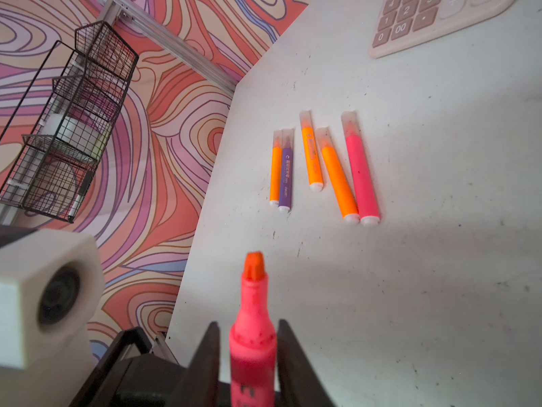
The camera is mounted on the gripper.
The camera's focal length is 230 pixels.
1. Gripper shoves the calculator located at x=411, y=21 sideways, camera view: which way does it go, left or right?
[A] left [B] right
B
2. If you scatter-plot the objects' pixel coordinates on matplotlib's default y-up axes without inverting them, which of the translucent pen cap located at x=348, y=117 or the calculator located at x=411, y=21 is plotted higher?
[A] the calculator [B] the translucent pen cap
B
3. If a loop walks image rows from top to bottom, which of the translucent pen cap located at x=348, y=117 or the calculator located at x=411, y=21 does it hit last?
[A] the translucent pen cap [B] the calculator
A
